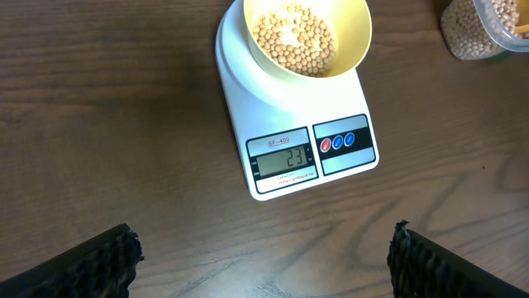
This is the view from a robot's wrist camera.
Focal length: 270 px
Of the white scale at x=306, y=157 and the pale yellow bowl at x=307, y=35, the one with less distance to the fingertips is the white scale.
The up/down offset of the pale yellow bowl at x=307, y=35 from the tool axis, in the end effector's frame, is 5.7 cm up.
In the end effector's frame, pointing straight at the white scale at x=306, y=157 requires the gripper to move down.
